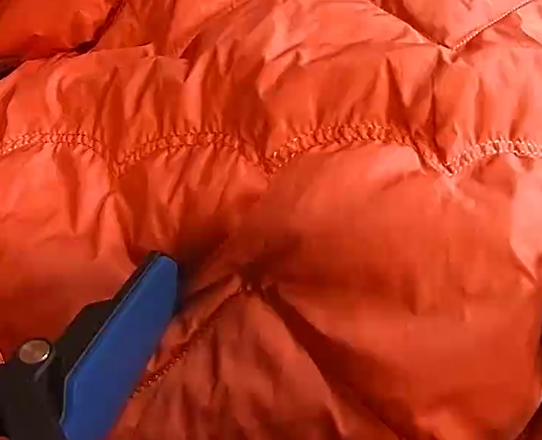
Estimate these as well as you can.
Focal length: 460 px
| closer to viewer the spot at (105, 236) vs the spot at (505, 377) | the spot at (505, 377) |
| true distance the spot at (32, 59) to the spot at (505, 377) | 20.3 cm |
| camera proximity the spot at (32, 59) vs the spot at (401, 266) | the spot at (401, 266) |
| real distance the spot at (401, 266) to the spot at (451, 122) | 4.4 cm |
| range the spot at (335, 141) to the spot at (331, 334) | 4.8 cm |
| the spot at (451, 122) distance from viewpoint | 11.4 cm |
